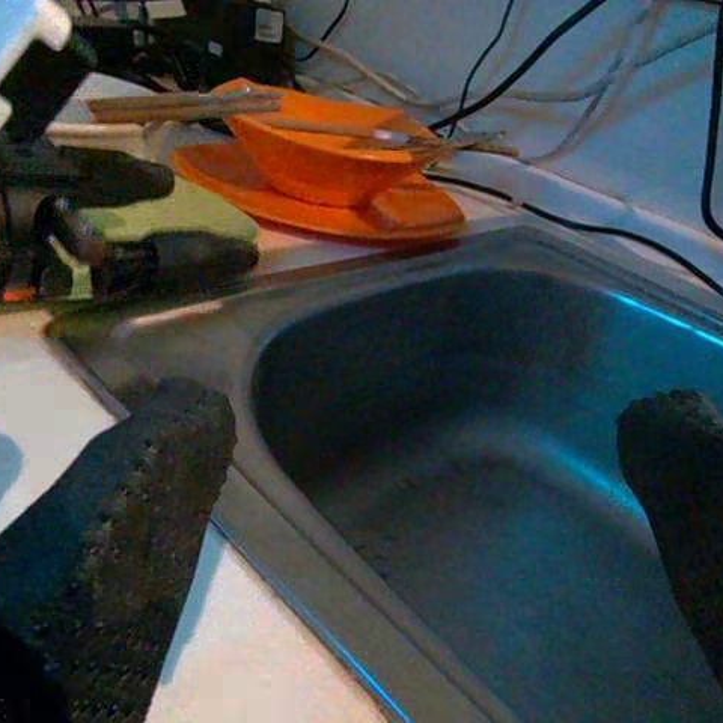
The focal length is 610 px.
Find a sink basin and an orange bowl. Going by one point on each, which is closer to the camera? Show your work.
Sink basin: pixel (427, 493), depth ≈ 45.6 cm
Orange bowl: pixel (320, 169), depth ≈ 41.1 cm
Compare the depths: 41.1 < 45.6
Answer: orange bowl
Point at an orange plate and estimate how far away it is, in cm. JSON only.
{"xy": [410, 211], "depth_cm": 46.7}
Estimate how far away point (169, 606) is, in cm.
7.6
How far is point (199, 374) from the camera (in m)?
0.252
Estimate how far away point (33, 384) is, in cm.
22.5
